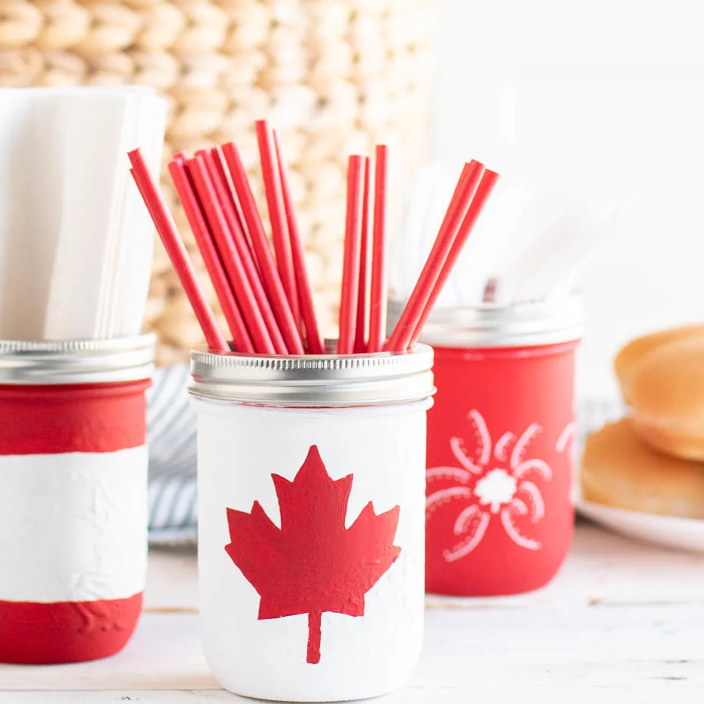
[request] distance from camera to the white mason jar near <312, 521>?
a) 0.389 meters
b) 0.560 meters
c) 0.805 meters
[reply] c
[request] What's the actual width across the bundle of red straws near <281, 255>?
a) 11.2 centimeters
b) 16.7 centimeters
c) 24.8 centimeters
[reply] a
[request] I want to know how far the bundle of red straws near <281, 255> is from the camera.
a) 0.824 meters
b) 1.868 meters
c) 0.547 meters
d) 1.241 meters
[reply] a
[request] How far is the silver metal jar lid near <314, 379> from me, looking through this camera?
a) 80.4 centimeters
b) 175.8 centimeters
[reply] a
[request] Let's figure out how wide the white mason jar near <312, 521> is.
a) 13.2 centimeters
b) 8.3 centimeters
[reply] b
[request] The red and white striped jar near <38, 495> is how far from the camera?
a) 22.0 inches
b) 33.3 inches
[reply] b
